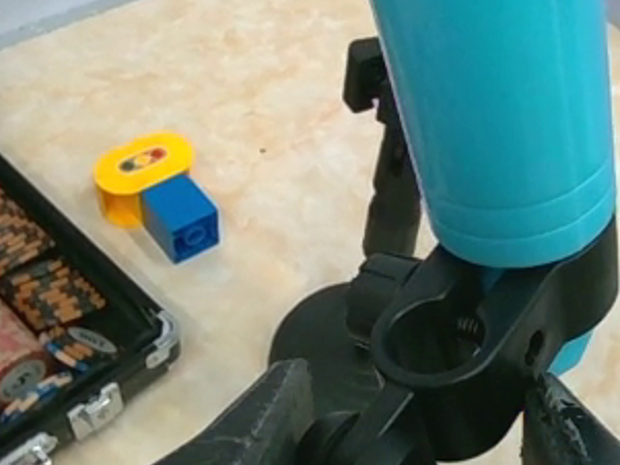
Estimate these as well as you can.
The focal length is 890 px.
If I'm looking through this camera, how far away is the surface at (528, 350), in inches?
5.2 in
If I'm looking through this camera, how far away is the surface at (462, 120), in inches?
4.4 in
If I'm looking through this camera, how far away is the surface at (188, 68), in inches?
26.5 in
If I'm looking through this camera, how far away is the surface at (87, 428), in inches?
18.0 in
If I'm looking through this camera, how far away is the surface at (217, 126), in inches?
25.0 in
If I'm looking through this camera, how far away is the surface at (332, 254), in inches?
22.2 in
